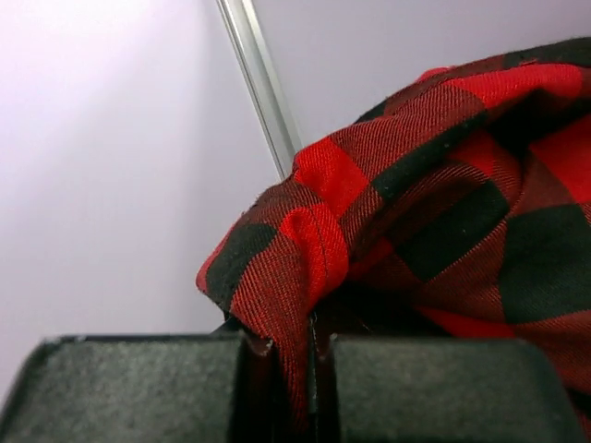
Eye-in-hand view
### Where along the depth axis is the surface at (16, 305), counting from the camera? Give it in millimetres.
364 mm, roughly.

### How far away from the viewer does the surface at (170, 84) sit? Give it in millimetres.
Depth: 405 mm.

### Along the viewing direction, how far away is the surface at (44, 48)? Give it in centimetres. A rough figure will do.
Around 36 cm.

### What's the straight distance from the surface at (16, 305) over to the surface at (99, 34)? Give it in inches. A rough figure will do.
It comes to 12 in.

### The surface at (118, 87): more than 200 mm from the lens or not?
Yes.

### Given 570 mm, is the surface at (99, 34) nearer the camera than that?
Yes.

